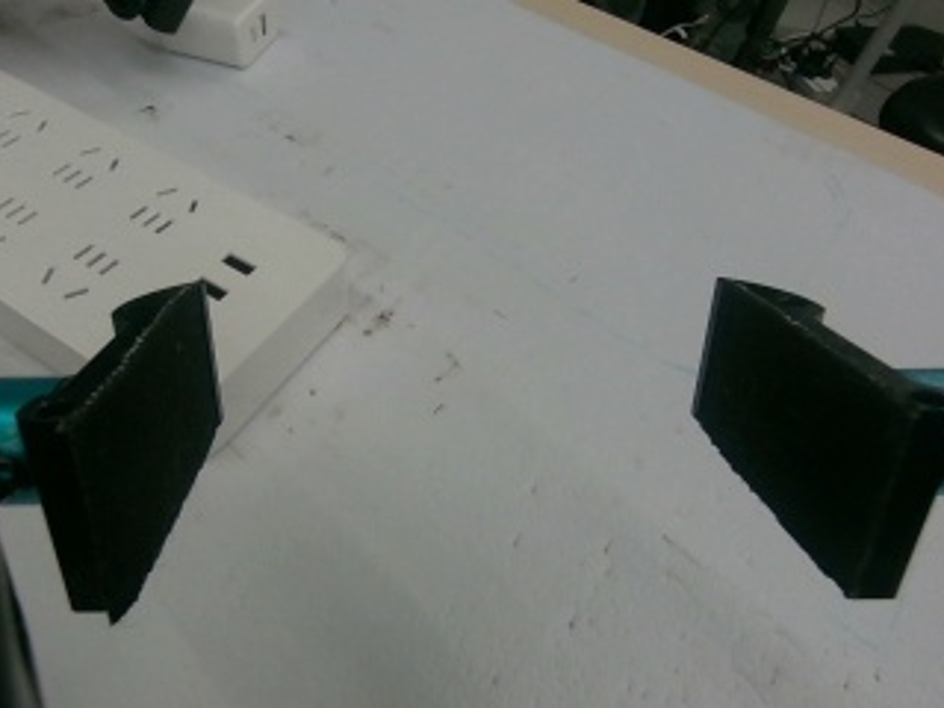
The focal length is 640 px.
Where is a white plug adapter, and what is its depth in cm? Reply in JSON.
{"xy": [225, 33], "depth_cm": 33.8}
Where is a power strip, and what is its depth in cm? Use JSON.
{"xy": [30, 210], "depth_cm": 23.0}
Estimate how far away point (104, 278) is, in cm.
21.3
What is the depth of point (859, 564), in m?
0.077
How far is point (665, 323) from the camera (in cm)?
25.6
